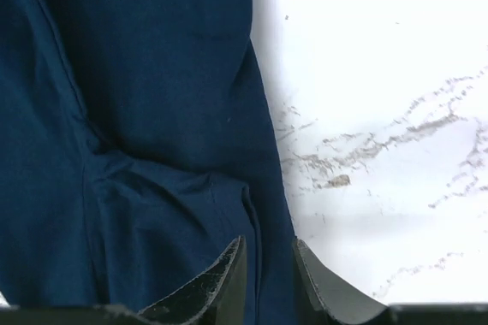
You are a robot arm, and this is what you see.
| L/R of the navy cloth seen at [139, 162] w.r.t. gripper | Left |
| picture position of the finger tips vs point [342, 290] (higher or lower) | Higher |
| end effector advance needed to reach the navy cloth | 4.9 centimetres |
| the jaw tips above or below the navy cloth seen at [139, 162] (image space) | Below |
